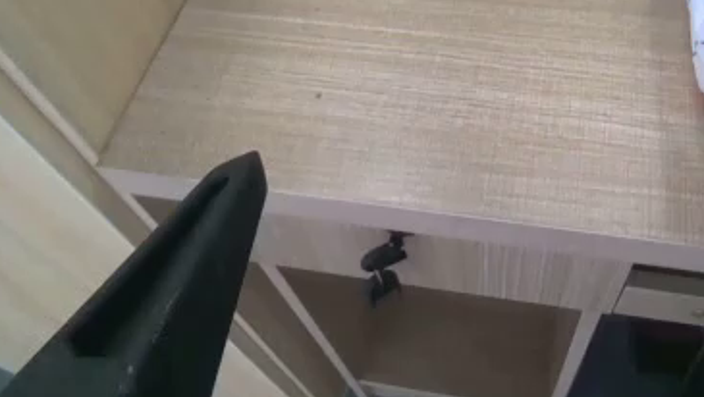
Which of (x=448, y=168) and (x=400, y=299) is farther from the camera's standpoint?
(x=400, y=299)

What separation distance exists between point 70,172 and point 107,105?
4.4cm

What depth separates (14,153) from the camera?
1.209 feet

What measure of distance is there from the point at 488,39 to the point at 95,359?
0.35 m

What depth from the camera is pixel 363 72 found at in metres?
0.40

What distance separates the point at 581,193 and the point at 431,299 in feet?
2.00

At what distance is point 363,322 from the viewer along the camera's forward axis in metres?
0.86

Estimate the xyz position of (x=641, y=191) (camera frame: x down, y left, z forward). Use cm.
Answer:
(-0.3, -15.2, 32.3)

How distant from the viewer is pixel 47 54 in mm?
349

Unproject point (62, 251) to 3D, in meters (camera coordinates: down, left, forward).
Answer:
(0.038, 0.205, 0.491)

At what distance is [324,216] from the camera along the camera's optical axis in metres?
0.37

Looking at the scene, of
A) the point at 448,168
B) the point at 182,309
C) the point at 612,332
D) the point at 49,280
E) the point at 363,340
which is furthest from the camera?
the point at 612,332

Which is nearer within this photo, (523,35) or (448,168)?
(448,168)

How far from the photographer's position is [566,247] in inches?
13.16

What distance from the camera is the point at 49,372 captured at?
0.267ft

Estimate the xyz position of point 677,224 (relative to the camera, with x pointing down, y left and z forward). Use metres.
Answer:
(0.014, -0.166, 0.311)

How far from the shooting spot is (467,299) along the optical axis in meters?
0.91

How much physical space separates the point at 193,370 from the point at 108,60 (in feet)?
1.10

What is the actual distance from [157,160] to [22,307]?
35.2 cm

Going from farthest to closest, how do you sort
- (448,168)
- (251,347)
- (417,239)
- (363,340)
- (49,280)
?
(363,340) > (251,347) > (49,280) > (417,239) > (448,168)

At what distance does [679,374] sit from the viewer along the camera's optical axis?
3.005ft

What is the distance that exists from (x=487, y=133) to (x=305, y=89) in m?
0.11

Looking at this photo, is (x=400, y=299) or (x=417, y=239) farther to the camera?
(x=400, y=299)
